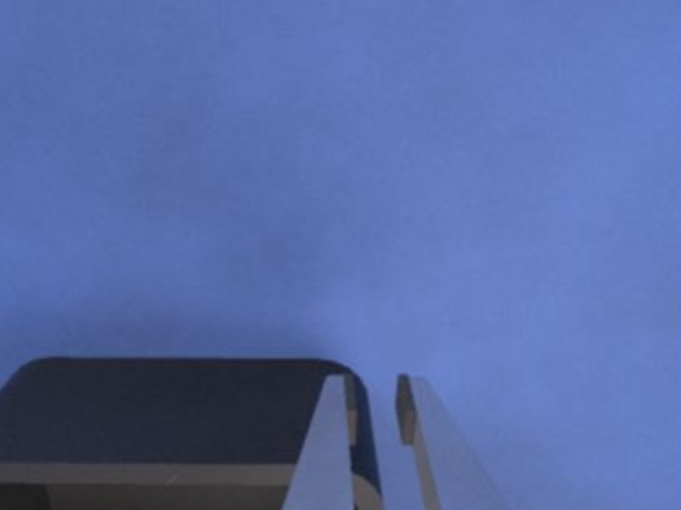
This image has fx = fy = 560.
Q1. I'd like the distance from the camera to point (50, 451). Use a full sentence.
A1. By my estimate, point (50, 451) is 12.9 centimeters from the camera.

Q2. the depth at point (169, 7)? Use a full sentence.
A2. From the viewpoint of this photo, point (169, 7) is 13.4 centimeters away.

Q3. Tell me how far into the scene point (75, 388) sits, measured from the camera. Use a full sentence.
A3. Looking through the camera, point (75, 388) is about 15.2 centimeters away.

Q4. How far away does point (80, 283) sit from the point where this was shot? Use a full sentence.
A4. The distance from the camera to point (80, 283) is 15.8 centimeters.

Q5. I'd like the distance from the camera to point (309, 278). Use a full sentence.
A5. Point (309, 278) is at a depth of 16.1 centimeters.

Q6. does point (680, 491) sit further than 48 centimeters away from the lens
A6. No

Q7. For the log: distance between point (50, 451) and point (680, 491)? Use a full sentence.
A7. A straight line from point (50, 451) to point (680, 491) would be 20.3 centimeters long.

